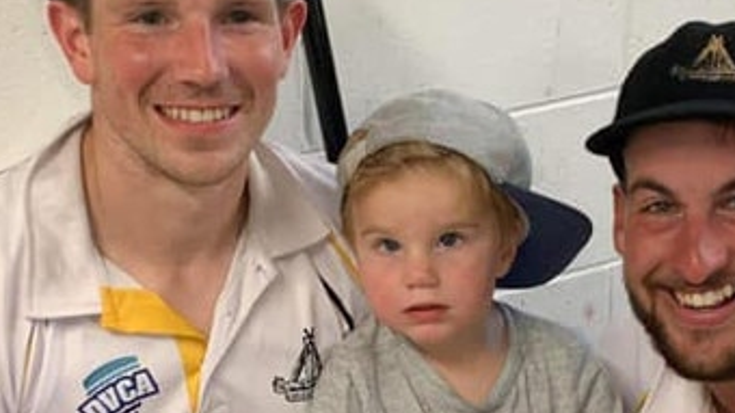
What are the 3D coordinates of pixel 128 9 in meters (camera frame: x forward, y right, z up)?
(1.37, -0.22, 0.18)

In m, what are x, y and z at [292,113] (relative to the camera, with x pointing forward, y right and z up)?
(1.77, -0.09, 0.11)

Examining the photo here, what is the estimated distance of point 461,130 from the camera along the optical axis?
142 cm

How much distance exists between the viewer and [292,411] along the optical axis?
155 centimetres

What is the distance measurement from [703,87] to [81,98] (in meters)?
0.71

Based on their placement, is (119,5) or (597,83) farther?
(597,83)

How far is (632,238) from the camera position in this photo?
1.43 m

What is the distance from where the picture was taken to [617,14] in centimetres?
190

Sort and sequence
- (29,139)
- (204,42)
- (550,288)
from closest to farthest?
(204,42)
(29,139)
(550,288)

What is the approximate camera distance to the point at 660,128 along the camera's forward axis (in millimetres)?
1394

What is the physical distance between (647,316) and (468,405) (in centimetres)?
20

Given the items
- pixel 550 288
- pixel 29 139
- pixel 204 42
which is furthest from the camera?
pixel 550 288

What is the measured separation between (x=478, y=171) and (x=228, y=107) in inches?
9.9

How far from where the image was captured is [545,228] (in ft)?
4.92

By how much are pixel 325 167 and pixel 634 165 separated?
0.40 metres

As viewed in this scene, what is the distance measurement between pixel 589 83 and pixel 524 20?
14 centimetres

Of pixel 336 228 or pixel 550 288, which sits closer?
pixel 336 228

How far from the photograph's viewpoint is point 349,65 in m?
1.76

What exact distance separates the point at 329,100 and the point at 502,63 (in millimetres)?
294

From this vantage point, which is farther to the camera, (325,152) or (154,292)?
(325,152)

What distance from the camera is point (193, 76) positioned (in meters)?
1.36

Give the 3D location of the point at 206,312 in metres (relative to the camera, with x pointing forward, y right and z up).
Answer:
(1.53, -0.17, -0.11)

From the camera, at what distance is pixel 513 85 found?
187 cm
